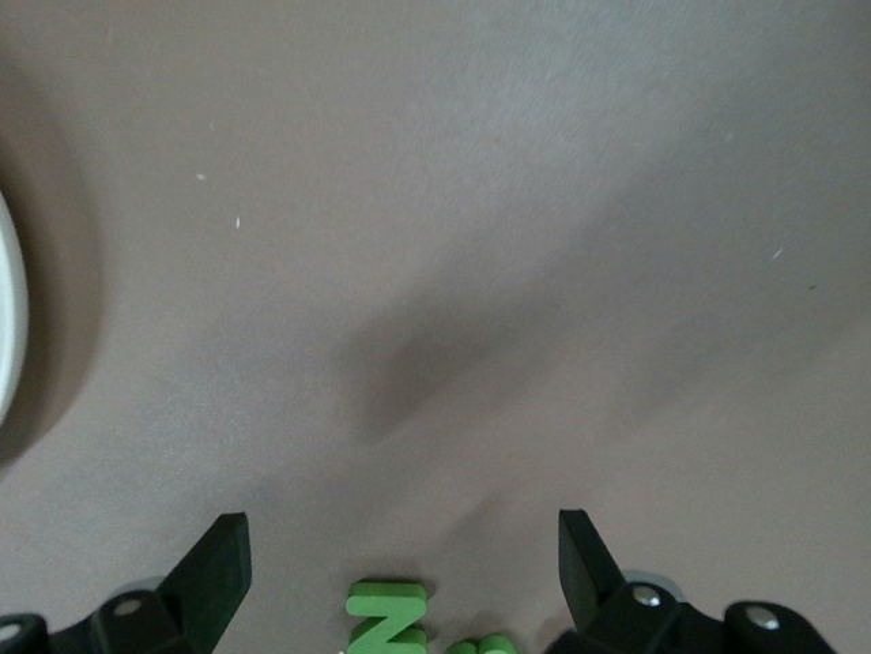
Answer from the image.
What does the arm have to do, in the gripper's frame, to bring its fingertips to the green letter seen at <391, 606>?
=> Left by 0.8 cm; down by 5.4 cm; forward by 3.6 cm
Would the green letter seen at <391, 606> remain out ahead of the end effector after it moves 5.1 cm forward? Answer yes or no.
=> No
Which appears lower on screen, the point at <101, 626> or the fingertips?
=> The point at <101, 626>
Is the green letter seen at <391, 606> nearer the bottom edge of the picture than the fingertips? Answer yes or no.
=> Yes
